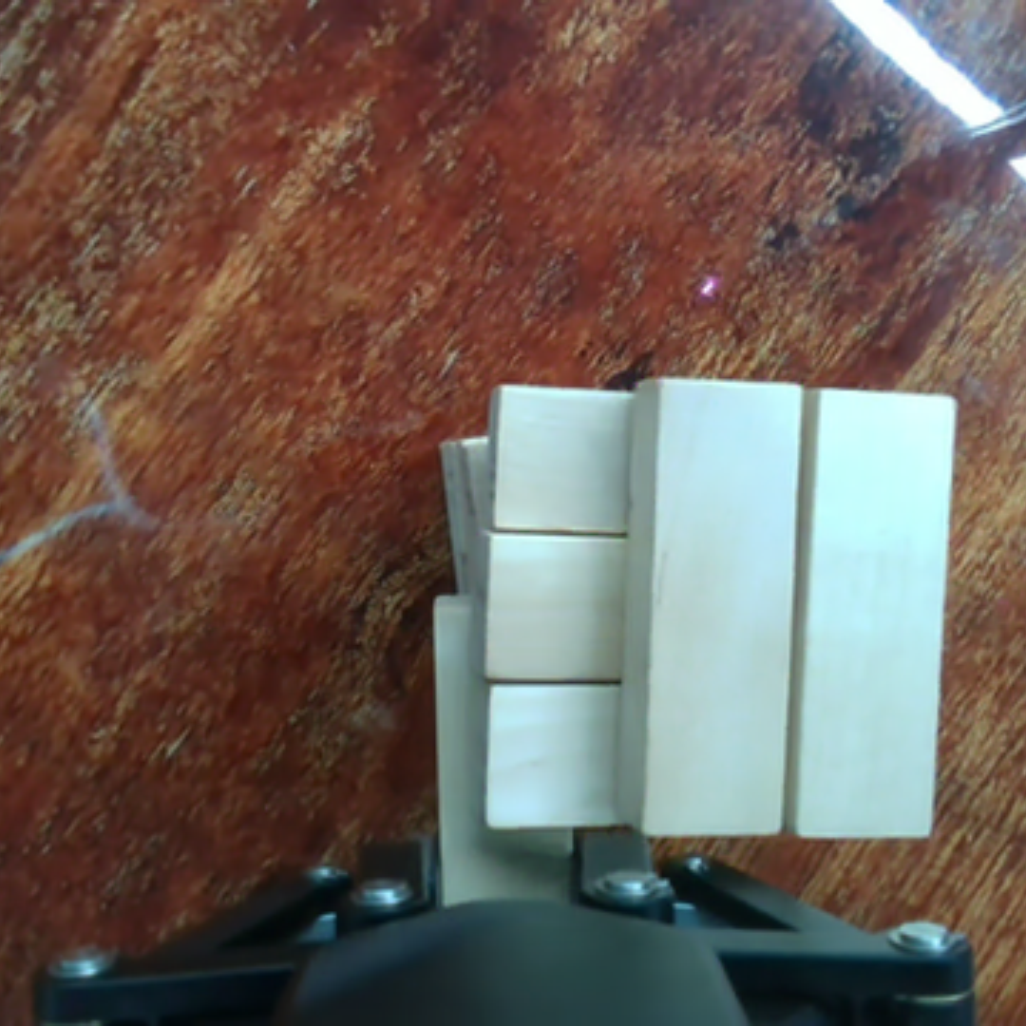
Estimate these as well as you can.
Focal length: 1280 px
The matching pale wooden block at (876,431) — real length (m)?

It measures roughly 0.075 meters.

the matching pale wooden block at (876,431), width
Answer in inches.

My estimate is 1.0 inches.

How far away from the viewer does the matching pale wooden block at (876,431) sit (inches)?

I'd estimate 8.6 inches.

